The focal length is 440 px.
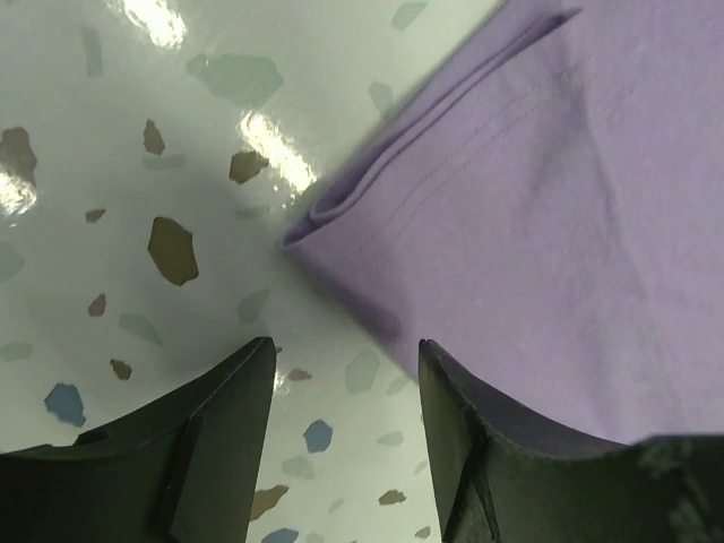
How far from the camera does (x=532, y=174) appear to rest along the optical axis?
0.577 ft

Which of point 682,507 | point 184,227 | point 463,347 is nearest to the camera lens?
point 682,507

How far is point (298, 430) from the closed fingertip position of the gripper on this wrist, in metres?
0.045

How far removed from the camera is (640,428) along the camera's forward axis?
0.941ft

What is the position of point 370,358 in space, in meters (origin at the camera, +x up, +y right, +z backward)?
(-0.032, 0.000, -0.172)

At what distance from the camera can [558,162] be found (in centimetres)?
18.0

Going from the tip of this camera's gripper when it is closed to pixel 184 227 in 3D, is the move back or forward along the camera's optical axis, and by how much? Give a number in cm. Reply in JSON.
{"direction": "back", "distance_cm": 2.1}

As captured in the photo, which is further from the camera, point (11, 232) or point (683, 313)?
point (683, 313)

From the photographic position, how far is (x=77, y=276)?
12.0 cm

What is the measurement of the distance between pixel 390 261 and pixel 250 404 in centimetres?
7.1

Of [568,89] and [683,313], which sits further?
[683,313]

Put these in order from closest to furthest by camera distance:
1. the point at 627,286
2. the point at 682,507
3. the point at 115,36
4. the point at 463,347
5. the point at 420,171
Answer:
1. the point at 682,507
2. the point at 115,36
3. the point at 420,171
4. the point at 463,347
5. the point at 627,286

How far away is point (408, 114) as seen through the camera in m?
0.146

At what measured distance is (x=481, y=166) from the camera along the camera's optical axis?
6.47 inches

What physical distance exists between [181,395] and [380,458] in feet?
0.401

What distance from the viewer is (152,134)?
116mm

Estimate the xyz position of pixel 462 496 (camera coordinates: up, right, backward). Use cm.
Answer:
(-4.2, 1.8, -8.4)

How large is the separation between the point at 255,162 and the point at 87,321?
2.61 inches

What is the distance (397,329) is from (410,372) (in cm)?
2.3

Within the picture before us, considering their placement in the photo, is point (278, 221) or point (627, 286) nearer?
point (278, 221)

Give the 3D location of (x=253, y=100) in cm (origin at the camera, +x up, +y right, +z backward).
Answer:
(4.9, -3.3, -12.4)

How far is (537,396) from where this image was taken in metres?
0.227

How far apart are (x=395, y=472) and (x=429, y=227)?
114 mm

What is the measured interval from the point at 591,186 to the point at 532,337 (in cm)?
7.4

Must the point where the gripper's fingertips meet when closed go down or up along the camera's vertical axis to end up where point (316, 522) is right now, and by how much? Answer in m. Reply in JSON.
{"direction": "down", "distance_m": 0.083}

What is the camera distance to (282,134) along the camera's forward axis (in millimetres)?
130

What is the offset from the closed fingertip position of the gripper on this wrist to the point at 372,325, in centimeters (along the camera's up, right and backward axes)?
(0.6, 0.9, -1.8)
